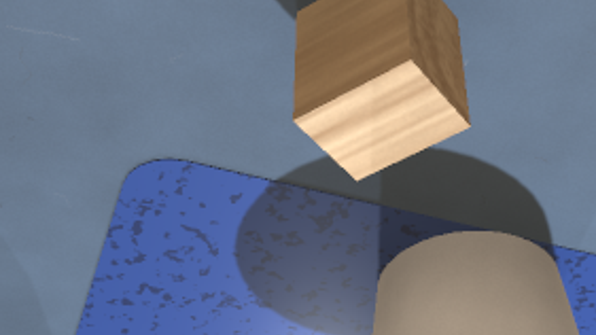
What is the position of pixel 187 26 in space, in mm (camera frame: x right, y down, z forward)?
(-28, -36, 273)

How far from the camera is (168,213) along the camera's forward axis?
0.33 metres

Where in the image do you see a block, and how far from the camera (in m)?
(378,68), 0.234 m

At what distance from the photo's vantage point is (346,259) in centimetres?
34.3

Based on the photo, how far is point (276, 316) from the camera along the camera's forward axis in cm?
36.7

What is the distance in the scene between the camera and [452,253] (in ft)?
1.07

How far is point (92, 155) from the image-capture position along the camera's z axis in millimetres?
310

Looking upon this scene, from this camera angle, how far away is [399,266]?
33.6cm

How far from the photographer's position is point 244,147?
30.6cm

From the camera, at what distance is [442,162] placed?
0.31 m
